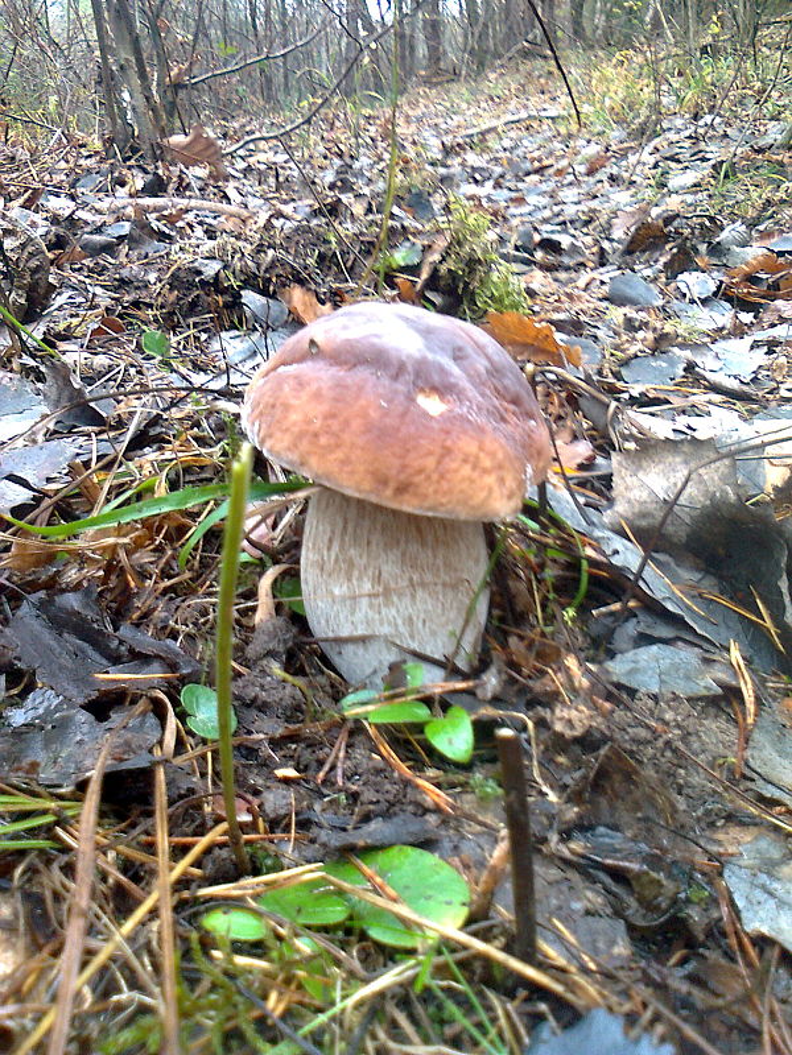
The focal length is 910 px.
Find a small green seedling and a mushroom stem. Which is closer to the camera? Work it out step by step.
Small green seedling: at (351, 910), depth: about 22.5 cm
Mushroom stem: at (391, 586), depth: about 31.2 cm
Depths: 22.5 < 31.2
Closer to the camera: small green seedling
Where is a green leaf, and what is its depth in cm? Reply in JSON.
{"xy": [412, 889], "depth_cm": 23.0}
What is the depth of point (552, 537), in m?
0.361
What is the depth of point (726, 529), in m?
0.344
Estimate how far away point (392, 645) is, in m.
0.313
